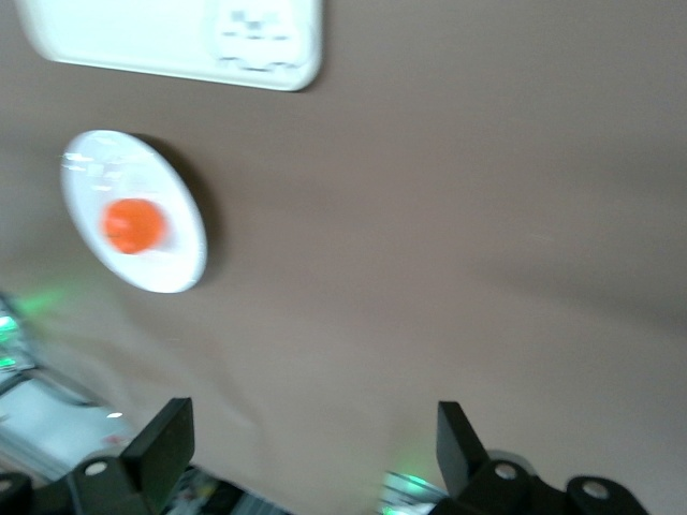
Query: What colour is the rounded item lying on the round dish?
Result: Reddish orange
Query: I want to know how far the plate seen at [171, 264] is from the camera. Report lengths in mm. No need to be exact. Just the number.
Result: 583
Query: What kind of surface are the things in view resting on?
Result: They are on a plain, smooth-looking greyish-brown surface.
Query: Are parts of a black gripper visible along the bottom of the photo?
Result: Yes, they are.
Query: Camera distance of the spot at pixel [601, 177] in mm? No need to be exact. Just the number.
Result: 328
Query: Report the point-to-point distance between the plate seen at [171, 264] and the spot at pixel [177, 57]. Report lengths in mm. No need to be exact. Just the number.
Result: 274
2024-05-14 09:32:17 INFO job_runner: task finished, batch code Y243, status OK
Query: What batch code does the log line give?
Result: The batch code in the log line is Y243.
Query: depth of the spot at pixel [376, 249]
Report lengths in mm. No need to be exact. Just the number.
Result: 446
